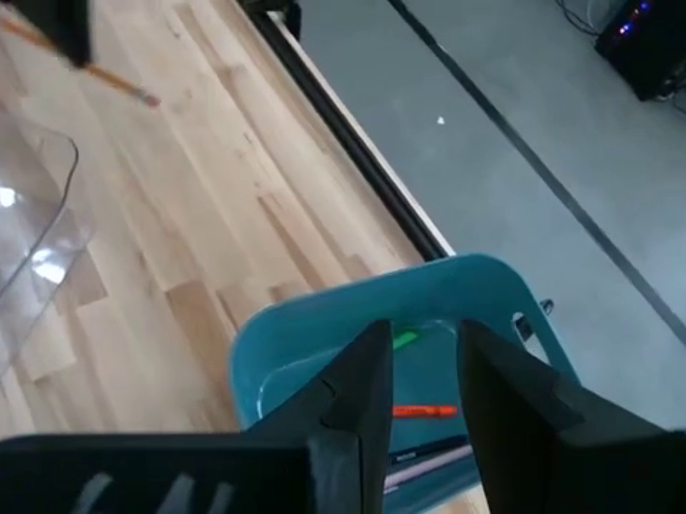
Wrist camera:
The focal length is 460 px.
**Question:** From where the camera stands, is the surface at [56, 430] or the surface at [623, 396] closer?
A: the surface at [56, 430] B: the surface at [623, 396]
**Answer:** A

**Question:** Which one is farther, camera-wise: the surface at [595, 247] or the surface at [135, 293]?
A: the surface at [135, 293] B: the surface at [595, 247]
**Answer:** B

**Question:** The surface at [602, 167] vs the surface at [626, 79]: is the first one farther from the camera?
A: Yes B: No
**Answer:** B

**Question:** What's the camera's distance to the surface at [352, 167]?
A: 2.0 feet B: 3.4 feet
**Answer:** A

